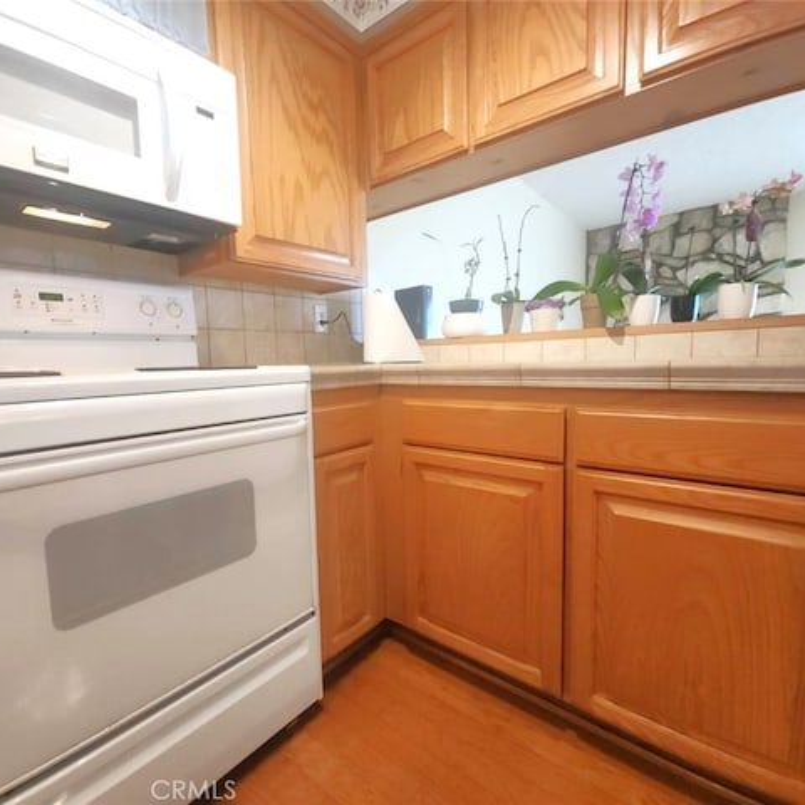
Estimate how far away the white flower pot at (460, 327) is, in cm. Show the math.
Opposite edges: (442, 326), (482, 323)
Real size: about 15.3 cm
Size in the image = sqrt((482 - 442)^2 + (326 - 323)^2) = 40 px
Focal length: about 430 px
Depth = focal length * real size / size in the image = 430 * 15.3 / 40 = 164.5 cm
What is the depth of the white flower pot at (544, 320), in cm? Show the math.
Opposite edges: (528, 317), (561, 317)
Real size: about 11.8 cm
Size in the image = 561 - 528 = 33 px
Depth = focal length * real size / size in the image = 430 * 11.8 / 33 = 153.8 cm
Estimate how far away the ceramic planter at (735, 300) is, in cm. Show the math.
Opposite edges: (716, 300), (757, 300)
Real size: about 11.3 cm
Size in the image = 757 - 716 = 41 px
Depth = focal length * real size / size in the image = 430 * 11.3 / 41 = 118.5 cm
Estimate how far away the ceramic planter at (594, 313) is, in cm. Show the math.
Opposite edges: (592, 293), (592, 328)
Real size: about 11.2 cm
Size in the image = 328 - 293 = 35 px
Depth = focal length * real size / size in the image = 430 * 11.2 / 35 = 137.6 cm
